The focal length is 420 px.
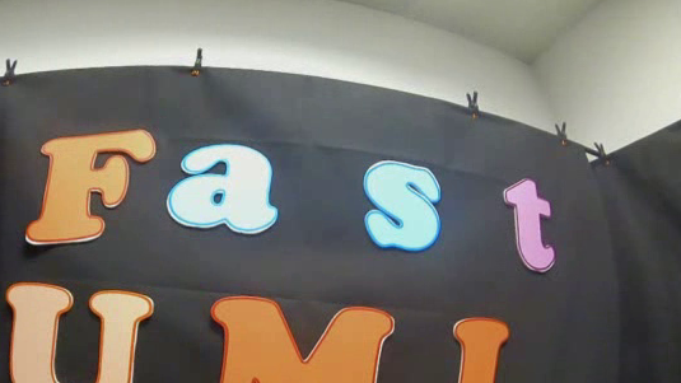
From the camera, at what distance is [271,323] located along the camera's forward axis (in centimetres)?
69.6

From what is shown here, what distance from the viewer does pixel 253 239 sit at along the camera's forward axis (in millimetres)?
782

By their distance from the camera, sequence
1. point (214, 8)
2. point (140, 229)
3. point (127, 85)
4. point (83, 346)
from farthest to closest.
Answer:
point (214, 8), point (127, 85), point (140, 229), point (83, 346)

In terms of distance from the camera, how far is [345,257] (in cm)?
80.1

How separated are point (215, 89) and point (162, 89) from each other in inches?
5.37

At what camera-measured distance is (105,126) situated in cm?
86.5

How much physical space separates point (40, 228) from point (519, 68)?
2.280 meters

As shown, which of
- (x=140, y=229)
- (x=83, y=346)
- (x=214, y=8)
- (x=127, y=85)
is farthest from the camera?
(x=214, y=8)

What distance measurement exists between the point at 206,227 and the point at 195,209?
52 millimetres

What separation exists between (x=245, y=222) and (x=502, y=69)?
1802mm

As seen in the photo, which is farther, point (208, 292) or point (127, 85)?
point (127, 85)

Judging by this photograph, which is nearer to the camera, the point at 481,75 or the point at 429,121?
the point at 429,121

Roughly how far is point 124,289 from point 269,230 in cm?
31.7

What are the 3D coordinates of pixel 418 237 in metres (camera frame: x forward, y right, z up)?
(0.856, 0.167, -0.102)

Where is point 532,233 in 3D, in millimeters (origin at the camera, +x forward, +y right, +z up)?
(927, 479, -80)

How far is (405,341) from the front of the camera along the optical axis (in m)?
0.737

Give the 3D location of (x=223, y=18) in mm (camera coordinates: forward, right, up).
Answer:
(1594, -425, 886)

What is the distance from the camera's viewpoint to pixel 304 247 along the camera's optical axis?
31.41 inches

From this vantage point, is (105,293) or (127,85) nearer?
(105,293)

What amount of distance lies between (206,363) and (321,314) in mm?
238

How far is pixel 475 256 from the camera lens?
86.0 cm

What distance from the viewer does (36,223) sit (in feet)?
2.267

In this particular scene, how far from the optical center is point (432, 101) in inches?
43.61
